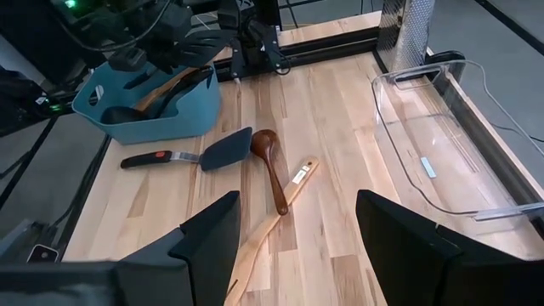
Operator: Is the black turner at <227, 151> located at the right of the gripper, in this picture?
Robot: No
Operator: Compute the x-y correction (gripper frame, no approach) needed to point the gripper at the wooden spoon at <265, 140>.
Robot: It's 3.3 cm to the left and 11.0 cm down in the gripper's frame.
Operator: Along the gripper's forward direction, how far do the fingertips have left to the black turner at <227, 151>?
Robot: Something like 38.5 cm.
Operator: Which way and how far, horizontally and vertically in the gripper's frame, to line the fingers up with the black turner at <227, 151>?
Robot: The sideways and vertical offset from the gripper's axis to the black turner at <227, 151> is 10.4 cm to the left and 12.3 cm down.
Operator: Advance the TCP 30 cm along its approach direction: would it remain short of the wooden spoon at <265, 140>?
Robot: Yes
